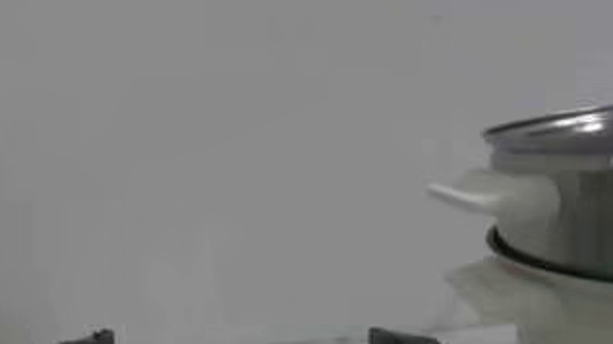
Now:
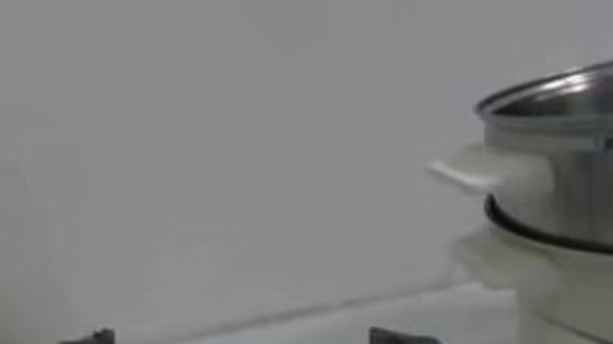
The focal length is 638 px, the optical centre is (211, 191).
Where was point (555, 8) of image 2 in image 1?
[573, 52]
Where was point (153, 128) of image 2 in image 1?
[156, 141]
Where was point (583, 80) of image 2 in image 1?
[597, 119]
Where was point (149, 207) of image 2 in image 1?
[145, 222]
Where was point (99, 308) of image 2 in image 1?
[84, 322]
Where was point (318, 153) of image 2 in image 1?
[321, 180]
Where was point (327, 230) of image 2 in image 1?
[325, 261]
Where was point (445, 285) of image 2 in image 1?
[444, 328]
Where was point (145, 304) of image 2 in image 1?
[132, 322]
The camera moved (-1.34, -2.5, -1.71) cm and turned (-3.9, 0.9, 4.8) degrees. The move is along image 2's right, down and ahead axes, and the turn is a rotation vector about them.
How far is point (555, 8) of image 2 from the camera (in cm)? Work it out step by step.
Match in image 1: (573, 52)
Lens distortion: small
Corrected for the turn = (573, 52) rotated by (3.9, -0.9, -4.8) degrees = (552, -23)
Disparity in y = -23 − 8 = -31 px
Pixels from centre = -23 − 191 = -214 px
Depth = (focal length × move down − pixels from centre × move ahead) / disparity = (638 × (-2.5) − (-214) × (-1.71)) / (-31) = (-1595 − 365.94) / (-31) = -1960.94 / (-31) = 63.3 cm
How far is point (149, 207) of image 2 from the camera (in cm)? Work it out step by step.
Match in image 1: (145, 222)
Lens distortion: small
Corrected for the turn = (145, 222) rotated by (3.9, -0.9, -4.8) degrees = (136, 184)
Disparity in y = 184 − 207 = -23 px
Pixels from centre = 184 − 191 = -7 px
Depth = (focal length × move down − pixels from centre × move ahead) / disparity = (638 × (-2.5) − (-7) × (-1.71)) / (-23) = (-1595 − 11.97) / (-23) = -1606.97 / (-23) = 69.9 cm
